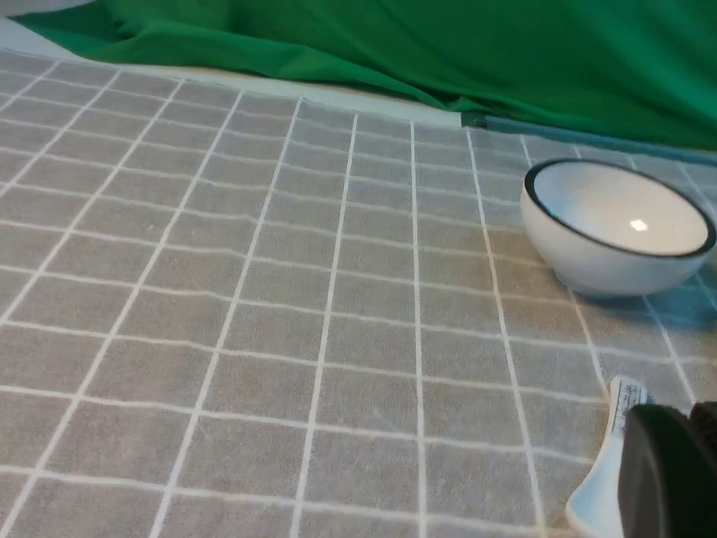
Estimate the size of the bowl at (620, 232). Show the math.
Actual span ~ 10.4 cm
Edges: (521, 203), (702, 264)
Span in pixels = sqrt((702 - 521)**2 + (264 - 203)**2) = 191 px
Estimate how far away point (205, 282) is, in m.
0.364
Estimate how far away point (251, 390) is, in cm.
30.7
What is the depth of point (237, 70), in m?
0.605
